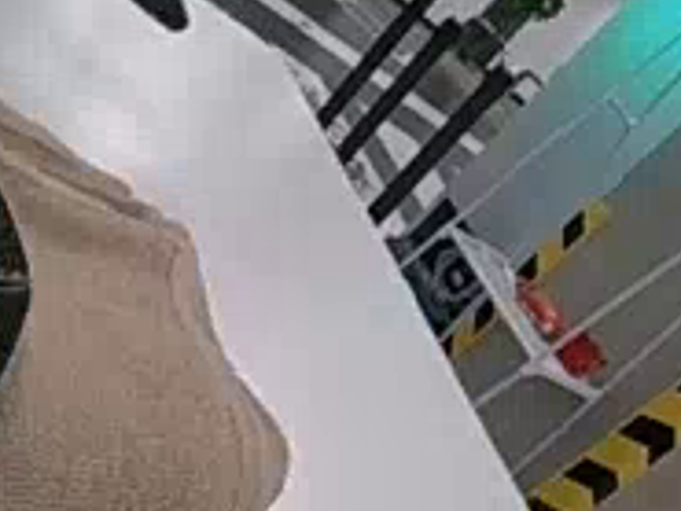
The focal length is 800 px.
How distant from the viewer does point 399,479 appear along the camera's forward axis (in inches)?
16.53

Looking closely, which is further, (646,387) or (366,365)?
(646,387)

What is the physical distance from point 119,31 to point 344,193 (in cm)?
23.3

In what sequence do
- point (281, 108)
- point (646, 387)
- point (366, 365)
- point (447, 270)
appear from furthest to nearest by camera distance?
point (447, 270) > point (646, 387) > point (281, 108) > point (366, 365)

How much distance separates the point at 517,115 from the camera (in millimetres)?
2861

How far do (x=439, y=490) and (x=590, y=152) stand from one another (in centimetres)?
226.5

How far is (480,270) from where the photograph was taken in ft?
7.25

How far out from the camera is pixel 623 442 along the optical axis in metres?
2.11

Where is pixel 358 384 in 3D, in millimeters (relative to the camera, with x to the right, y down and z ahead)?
(10, 76, 471)

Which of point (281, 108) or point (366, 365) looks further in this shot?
point (281, 108)

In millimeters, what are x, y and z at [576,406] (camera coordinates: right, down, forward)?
(641, 415, 2212)

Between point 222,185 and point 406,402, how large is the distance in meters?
0.20

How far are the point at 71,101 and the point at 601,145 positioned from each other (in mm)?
2254

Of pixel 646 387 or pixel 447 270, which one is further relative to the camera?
pixel 447 270

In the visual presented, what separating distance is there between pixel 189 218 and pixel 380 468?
0.617 feet

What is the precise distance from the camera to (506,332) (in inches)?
99.17

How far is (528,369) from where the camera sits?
194.0cm

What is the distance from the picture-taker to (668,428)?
2058 mm

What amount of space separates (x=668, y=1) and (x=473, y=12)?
671.5cm

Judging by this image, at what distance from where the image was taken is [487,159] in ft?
9.44

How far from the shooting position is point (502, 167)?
281.1 cm

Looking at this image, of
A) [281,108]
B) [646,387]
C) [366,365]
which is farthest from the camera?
[646,387]

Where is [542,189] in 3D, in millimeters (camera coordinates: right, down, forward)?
(647, -211, 2622)
